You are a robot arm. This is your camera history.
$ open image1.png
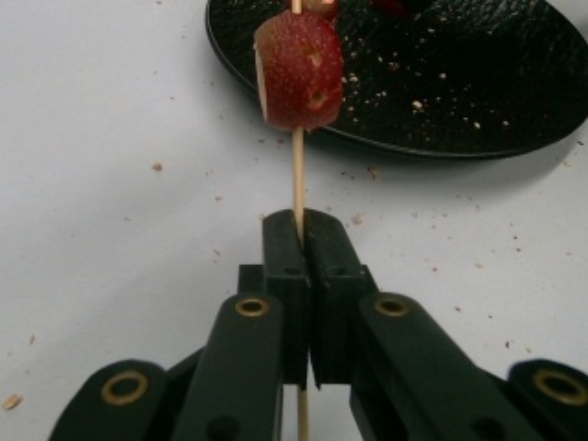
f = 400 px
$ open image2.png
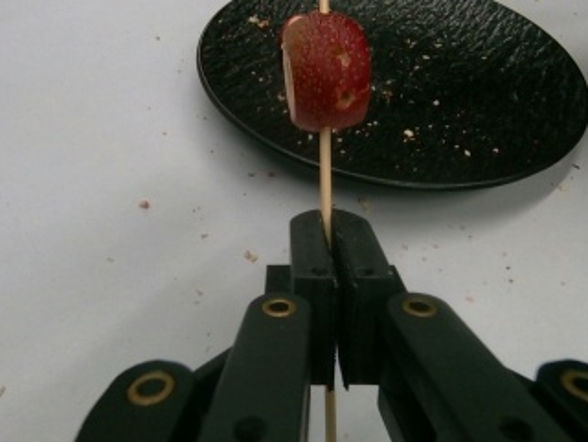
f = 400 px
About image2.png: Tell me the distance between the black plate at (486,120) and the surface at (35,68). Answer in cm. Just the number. 25.7
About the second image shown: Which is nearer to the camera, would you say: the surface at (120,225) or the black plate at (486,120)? surface at (120,225)
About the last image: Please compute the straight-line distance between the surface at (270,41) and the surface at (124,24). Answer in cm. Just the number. 11.0
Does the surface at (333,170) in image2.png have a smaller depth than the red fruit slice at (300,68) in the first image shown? no
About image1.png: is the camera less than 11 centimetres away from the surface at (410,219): no
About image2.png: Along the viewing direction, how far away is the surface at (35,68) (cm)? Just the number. 23.3
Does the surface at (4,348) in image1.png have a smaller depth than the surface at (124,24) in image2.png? yes
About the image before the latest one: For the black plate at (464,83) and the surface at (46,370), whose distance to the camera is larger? black plate at (464,83)
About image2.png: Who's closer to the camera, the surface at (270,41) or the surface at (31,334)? surface at (31,334)
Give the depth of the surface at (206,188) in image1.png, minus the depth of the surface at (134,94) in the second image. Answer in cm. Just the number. -5.2
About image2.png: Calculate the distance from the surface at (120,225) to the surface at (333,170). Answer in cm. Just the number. 9.3
